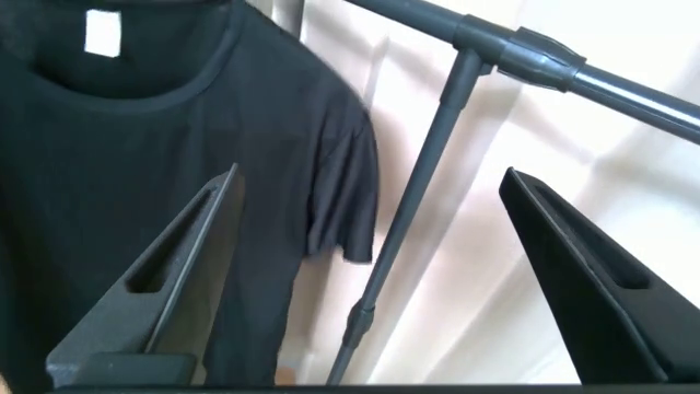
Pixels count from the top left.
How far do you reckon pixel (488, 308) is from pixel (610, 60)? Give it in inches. 17.3
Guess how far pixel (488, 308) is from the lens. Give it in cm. 63.6
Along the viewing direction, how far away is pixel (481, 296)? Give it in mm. 629
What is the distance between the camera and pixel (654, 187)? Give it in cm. 40.4
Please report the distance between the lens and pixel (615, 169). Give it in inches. 16.6
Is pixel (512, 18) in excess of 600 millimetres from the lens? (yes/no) No
